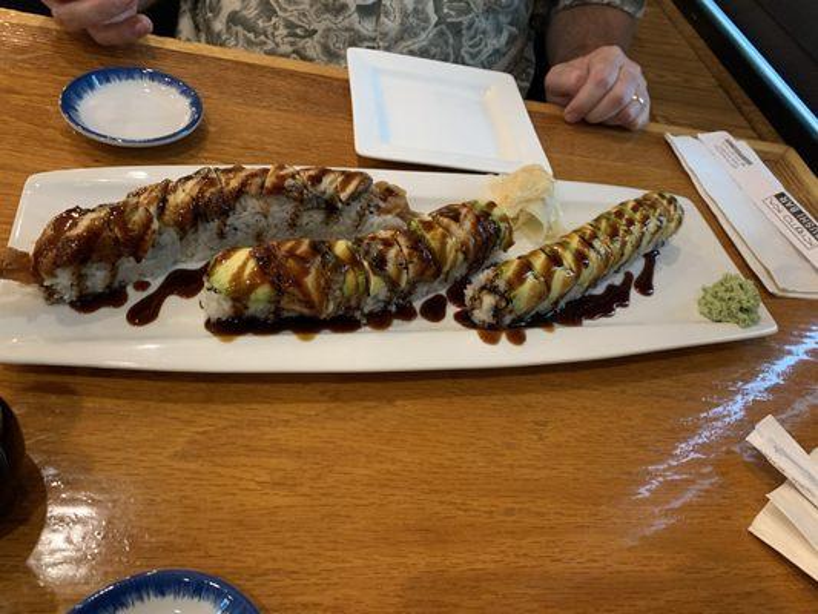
(1) What distance is the sushi roll at pixel [203, 224] from the camera at?
A. 6.115 meters B. 1.270 meters C. 0.579 meters D. 2.787 meters
Solution: C
(2) How far is the sushi roll piece at pixel [353, 267] from me, looking through this camera?
A. 0.565 meters B. 0.298 meters C. 1.071 meters
Solution: A
(3) Give me the depth of the square white plate at pixel [439, 114].
A. 0.458 meters B. 1.160 meters C. 1.847 meters D. 0.729 meters
Solution: D
